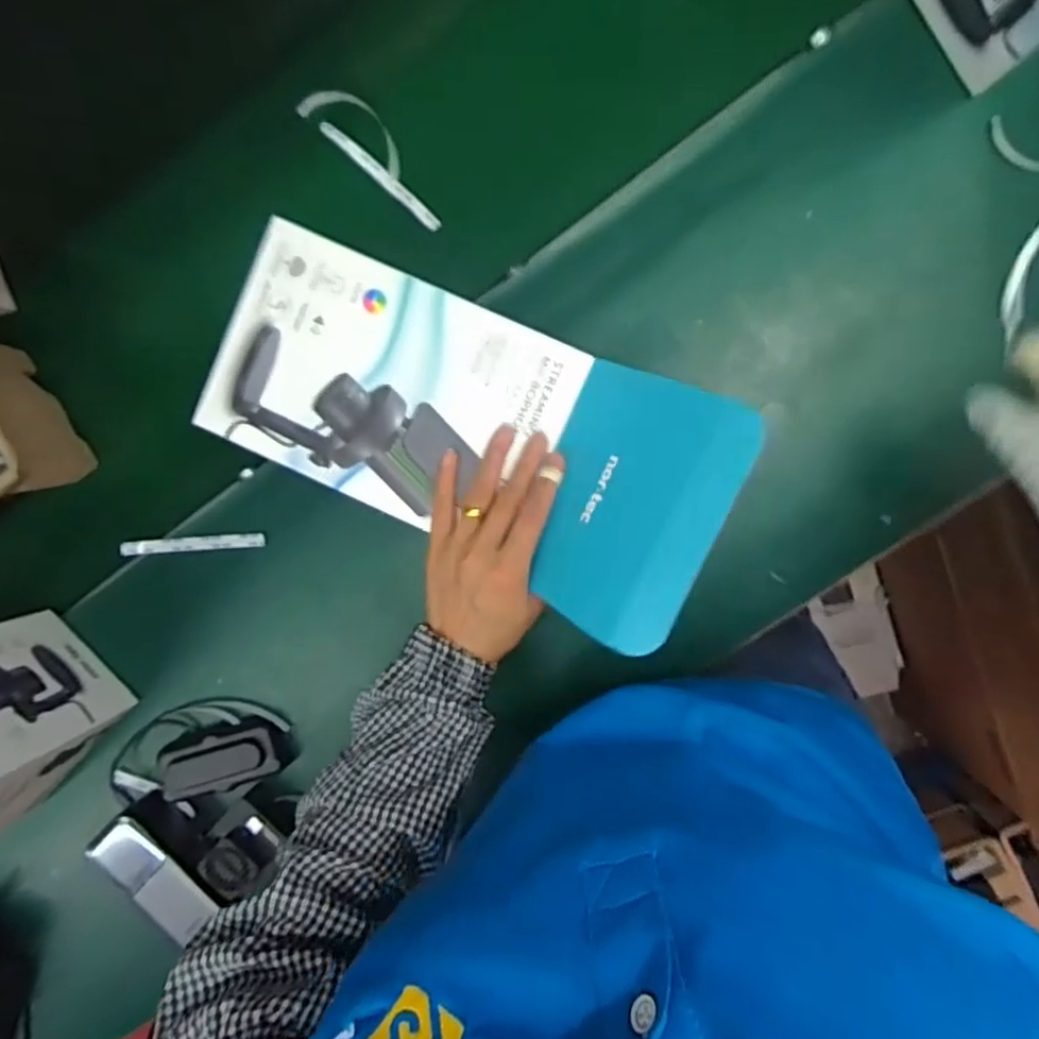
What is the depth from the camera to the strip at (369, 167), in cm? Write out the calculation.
Opposite edges: (302, 99), (441, 223)
Physical size across the view ≈ 14.7 cm
Size in the image = √((441 - 302)² + (223 - 99)²) = 186 px
Focal length ≈ 720 px
Distance from the camera = focal length · physical size / size in the image = 720 · 14.7 / 186 = 56.9 cm
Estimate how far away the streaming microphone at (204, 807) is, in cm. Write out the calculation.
Opposite edges: (287, 719), (121, 889)
Physical size across the view ≈ 19.8 cm
Size in the image = √((287 - 121)² + (889 - 719)²) = 238 px
Distance from the camera = focal length · physical size / size in the image = 720 · 19.8 / 238 = 59.9 cm
